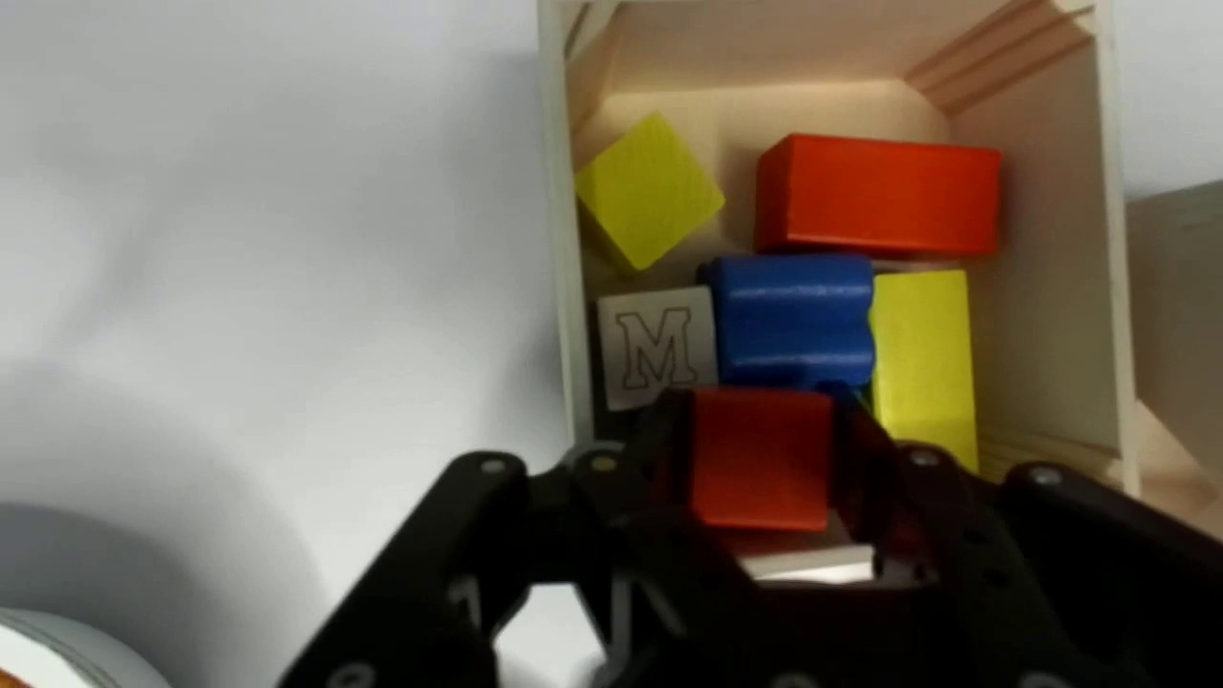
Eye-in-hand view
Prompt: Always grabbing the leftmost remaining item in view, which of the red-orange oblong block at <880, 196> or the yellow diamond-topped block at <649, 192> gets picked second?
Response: The red-orange oblong block

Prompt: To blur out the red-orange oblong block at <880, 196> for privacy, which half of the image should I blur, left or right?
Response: Right

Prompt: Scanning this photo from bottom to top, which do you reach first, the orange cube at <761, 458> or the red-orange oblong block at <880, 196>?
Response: The orange cube

